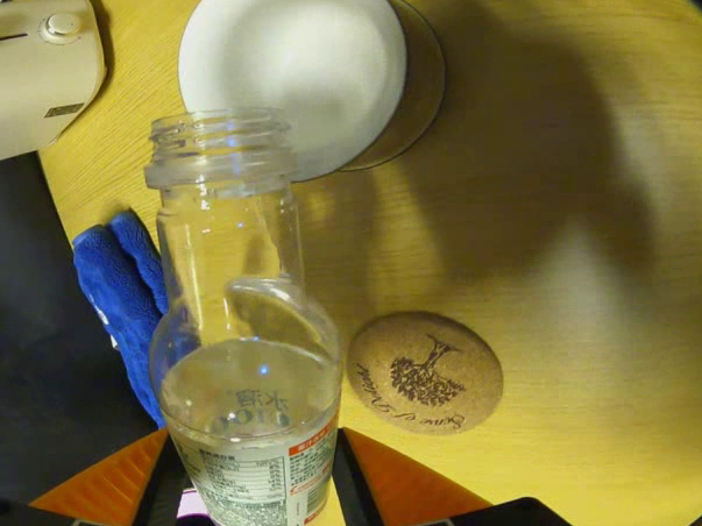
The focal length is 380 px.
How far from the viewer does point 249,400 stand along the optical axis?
86mm

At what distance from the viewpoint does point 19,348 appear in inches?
11.52

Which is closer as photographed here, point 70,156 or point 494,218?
point 494,218

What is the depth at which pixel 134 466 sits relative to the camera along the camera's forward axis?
0.286 feet

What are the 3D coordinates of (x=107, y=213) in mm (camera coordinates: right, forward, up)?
(-219, 285, 56)

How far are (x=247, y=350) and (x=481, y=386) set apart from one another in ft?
0.419

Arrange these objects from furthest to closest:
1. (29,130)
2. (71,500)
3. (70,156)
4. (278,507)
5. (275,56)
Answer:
(70,156)
(29,130)
(275,56)
(278,507)
(71,500)

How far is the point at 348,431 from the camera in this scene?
133 mm

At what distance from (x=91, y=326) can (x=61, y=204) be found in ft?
0.608

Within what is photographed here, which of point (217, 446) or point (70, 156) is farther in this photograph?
point (70, 156)

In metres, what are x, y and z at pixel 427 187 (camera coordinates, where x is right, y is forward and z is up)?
(0.032, 0.147, 0.034)

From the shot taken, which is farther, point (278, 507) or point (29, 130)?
point (29, 130)

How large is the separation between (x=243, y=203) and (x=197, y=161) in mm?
15

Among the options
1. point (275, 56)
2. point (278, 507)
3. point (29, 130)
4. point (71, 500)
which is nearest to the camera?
point (71, 500)

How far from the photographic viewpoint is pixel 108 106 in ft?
0.732

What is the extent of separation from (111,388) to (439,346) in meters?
0.427

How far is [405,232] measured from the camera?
0.525ft

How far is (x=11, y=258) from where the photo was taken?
0.995 feet

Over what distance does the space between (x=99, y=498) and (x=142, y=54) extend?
278 millimetres

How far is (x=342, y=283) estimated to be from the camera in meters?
0.187

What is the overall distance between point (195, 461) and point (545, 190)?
0.158 meters

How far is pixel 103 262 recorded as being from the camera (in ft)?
0.740

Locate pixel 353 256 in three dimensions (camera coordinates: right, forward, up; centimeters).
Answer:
(0.1, 17.8, 0.3)
